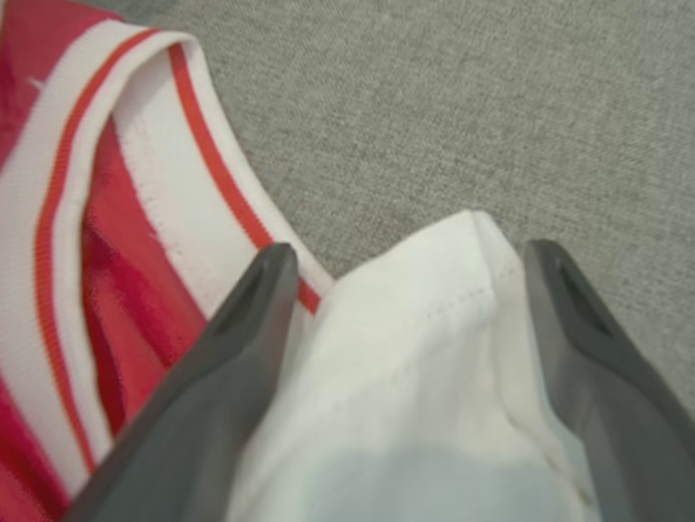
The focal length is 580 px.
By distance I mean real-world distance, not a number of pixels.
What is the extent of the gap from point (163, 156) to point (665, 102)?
0.100 m

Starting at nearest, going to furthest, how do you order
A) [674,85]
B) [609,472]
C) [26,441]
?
1. [609,472]
2. [26,441]
3. [674,85]

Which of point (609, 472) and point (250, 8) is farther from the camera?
point (250, 8)

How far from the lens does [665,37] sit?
0.117 meters

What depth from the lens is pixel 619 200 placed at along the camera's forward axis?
10.4cm

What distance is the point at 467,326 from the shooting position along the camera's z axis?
9.5 cm

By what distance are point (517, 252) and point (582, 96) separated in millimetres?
38

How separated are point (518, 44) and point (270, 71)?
0.052 m

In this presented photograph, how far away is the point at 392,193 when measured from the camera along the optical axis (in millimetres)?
106

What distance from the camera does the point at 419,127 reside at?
0.110m

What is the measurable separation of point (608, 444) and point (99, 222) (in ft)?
0.286

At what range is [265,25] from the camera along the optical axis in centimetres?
12.0

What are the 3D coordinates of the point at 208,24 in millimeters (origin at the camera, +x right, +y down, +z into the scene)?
(-29, -50, 120)

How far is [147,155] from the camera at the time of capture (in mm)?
109

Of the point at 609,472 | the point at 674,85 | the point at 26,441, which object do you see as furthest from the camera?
the point at 674,85

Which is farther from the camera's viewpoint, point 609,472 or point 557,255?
point 557,255

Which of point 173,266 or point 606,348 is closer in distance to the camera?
point 606,348

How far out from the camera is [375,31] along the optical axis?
118 mm

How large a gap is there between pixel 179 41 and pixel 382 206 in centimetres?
5.4

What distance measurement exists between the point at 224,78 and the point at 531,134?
0.062m

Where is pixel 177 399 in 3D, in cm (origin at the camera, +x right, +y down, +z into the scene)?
(-2.1, 1.7, 7.7)

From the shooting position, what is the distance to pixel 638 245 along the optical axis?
0.101 metres

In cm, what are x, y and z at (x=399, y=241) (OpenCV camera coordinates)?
(0.9, -0.4, 10.3)
